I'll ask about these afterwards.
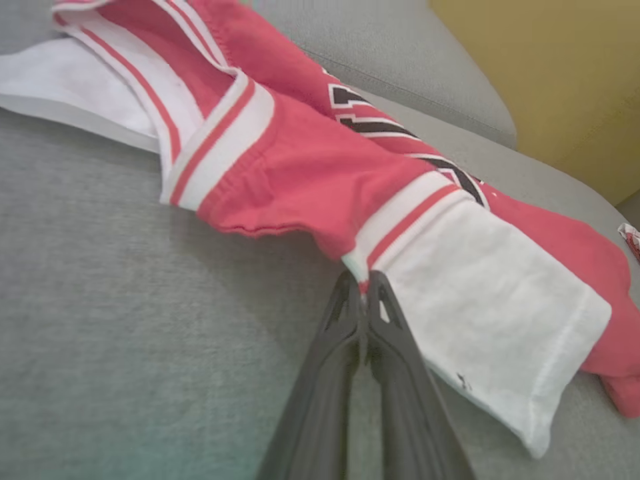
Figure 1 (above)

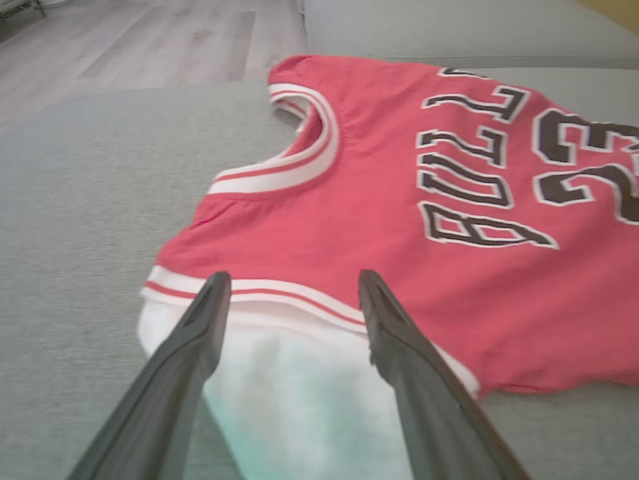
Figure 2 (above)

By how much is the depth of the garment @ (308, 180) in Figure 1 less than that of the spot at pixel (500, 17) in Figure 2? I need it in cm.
45 cm
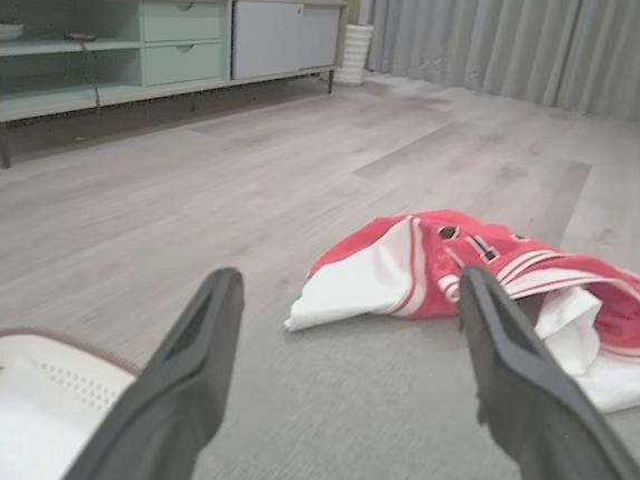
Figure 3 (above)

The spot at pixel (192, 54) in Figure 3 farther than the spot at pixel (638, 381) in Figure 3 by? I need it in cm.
About 180 cm
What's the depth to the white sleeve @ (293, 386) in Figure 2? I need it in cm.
About 13 cm
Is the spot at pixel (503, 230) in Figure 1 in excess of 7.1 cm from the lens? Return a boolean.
True
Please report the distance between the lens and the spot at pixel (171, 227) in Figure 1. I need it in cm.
About 13 cm
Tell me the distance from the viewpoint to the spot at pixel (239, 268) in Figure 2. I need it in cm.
About 17 cm
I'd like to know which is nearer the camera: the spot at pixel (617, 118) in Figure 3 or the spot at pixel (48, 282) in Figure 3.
The spot at pixel (48, 282) in Figure 3
